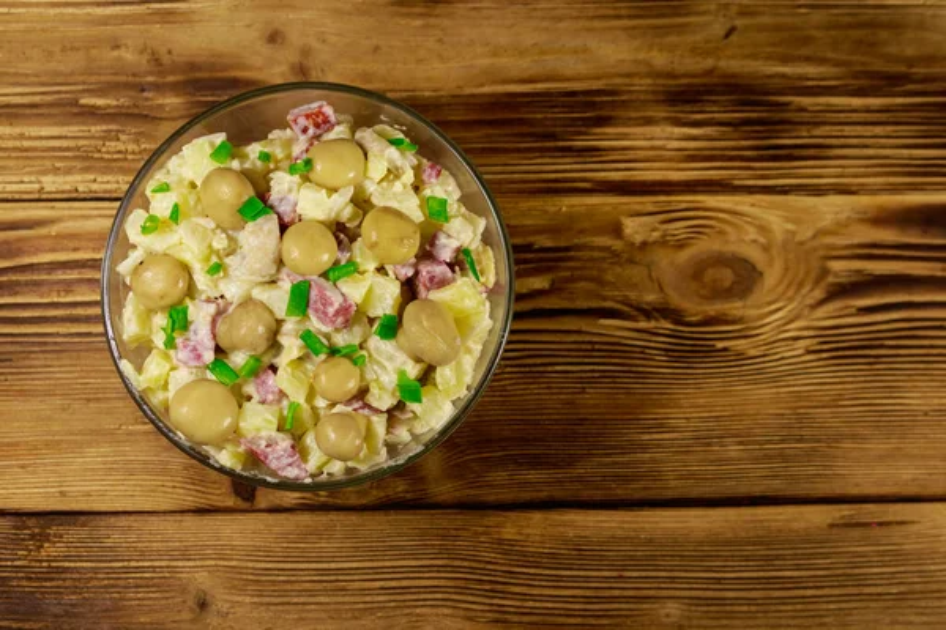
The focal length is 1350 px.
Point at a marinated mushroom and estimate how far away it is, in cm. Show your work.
Position in the image: (204, 411)
Edges: (172, 397), (235, 426)
Apparent size = √((235 - 172)² + (426 - 397)²) = 69 px
Physical size ≈ 2.6 cm
Depth = focal length · physical size / apparent size = 1350 · 2.6 / 69 = 50.9 cm
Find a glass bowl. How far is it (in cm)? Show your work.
Position in the image: (256, 126)
Edges: (136, 177), (508, 331)
Apparent size = √((508 - 136)² + (331 - 177)²) = 403 px
Physical size ≈ 16.4 cm
Depth = focal length · physical size / apparent size = 1350 · 16.4 / 403 = 54.9 cm
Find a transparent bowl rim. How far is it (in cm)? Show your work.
Position in the image: (325, 482)
Edges: (196, 117), (413, 460)
Apparent size = √((413 - 196)² + (460 - 117)²) = 406 px
Physical size ≈ 16.1 cm
Depth = focal length · physical size / apparent size = 1350 · 16.1 / 406 = 53.5 cm
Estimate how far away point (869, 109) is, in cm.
61.3
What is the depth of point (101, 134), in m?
0.593
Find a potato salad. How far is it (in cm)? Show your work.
Position in the image: (305, 295)
Edges: (122, 333), (491, 257)
Apparent size = √((491 - 122)² + (333 - 257)²) = 377 px
Physical size ≈ 14.3 cm
Depth = focal length · physical size / apparent size = 1350 · 14.3 / 377 = 51.2 cm
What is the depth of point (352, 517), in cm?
59.7
